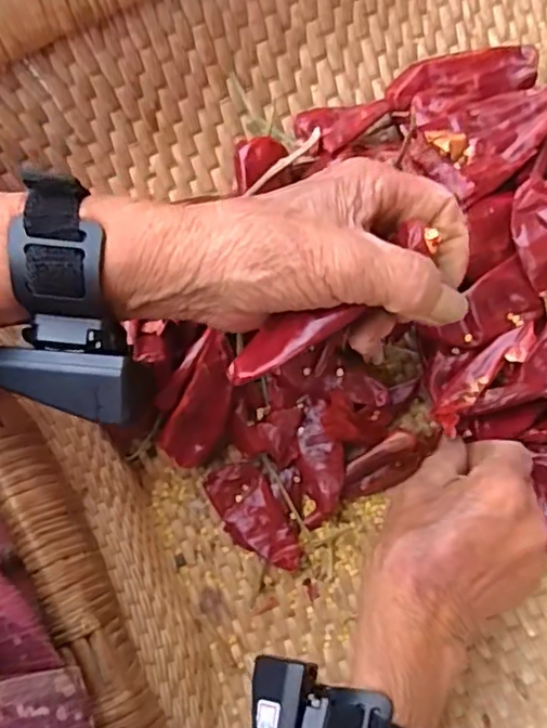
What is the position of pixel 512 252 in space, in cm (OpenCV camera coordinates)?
(13.3, -6.0, 36.9)

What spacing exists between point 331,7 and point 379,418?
0.805 feet

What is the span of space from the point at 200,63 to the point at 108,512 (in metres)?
0.26

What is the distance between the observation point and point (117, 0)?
34.5cm

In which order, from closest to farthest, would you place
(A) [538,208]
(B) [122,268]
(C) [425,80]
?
(B) [122,268] < (A) [538,208] < (C) [425,80]

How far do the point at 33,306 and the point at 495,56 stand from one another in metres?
0.30

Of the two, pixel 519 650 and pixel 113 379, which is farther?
pixel 519 650

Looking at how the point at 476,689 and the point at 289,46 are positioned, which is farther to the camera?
the point at 289,46

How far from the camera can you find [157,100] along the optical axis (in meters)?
0.39

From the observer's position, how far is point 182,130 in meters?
0.41

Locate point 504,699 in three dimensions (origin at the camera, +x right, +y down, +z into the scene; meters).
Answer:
(0.131, 0.191, 0.351)

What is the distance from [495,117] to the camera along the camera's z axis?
1.220 feet

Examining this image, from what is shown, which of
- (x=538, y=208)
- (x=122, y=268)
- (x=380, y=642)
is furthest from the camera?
(x=538, y=208)

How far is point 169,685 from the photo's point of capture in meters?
0.33

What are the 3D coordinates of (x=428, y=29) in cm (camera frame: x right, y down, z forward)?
(9.6, -20.4, 42.3)

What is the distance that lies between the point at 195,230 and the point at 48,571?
170mm

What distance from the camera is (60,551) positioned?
0.976 feet

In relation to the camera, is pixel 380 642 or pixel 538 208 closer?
pixel 380 642

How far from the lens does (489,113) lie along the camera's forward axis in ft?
1.22

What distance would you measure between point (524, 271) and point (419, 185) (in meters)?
0.12

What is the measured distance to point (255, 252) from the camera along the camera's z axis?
246 millimetres

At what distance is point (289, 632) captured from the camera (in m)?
0.39

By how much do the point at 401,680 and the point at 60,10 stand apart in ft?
1.17
